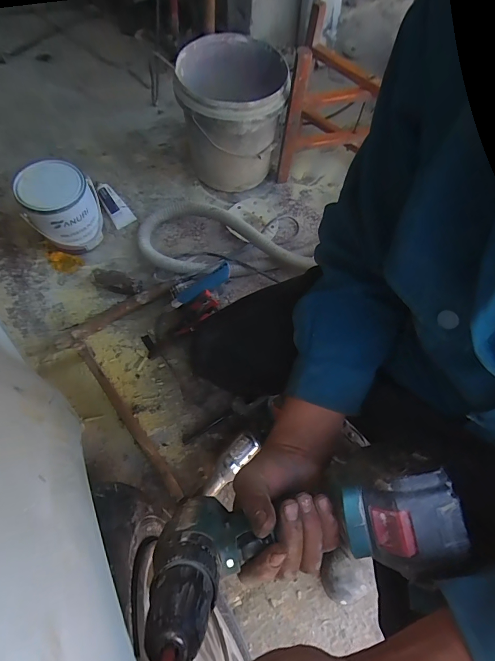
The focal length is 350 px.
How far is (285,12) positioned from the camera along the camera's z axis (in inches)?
44.68

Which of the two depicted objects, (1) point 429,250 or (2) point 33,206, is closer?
(1) point 429,250

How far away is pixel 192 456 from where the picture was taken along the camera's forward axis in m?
0.709

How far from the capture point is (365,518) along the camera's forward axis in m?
0.282

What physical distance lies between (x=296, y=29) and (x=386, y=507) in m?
1.499

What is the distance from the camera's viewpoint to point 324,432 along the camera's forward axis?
0.383m

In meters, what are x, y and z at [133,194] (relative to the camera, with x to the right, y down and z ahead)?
(-0.316, -0.378, 0.966)

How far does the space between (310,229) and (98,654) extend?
935 mm

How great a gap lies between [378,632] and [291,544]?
0.548m

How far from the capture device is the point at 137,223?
0.926 meters

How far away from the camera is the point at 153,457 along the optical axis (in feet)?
2.202

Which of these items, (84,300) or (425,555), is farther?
(84,300)

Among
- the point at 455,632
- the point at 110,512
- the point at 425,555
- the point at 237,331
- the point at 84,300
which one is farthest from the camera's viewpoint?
the point at 84,300

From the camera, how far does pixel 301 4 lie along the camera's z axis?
45.96 inches

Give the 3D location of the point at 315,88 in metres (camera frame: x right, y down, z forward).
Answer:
(0.229, -0.821, 1.181)

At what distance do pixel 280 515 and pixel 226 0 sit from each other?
1.422 metres

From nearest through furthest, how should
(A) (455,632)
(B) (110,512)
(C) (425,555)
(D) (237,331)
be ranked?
(A) (455,632) < (C) (425,555) < (B) (110,512) < (D) (237,331)

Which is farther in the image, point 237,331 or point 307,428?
point 237,331

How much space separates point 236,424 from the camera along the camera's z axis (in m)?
0.727

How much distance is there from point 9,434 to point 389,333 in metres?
0.364

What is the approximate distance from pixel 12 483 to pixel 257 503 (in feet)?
0.620

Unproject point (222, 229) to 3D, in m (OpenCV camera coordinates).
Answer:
(-0.067, -0.270, 0.930)

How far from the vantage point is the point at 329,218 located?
0.383 m
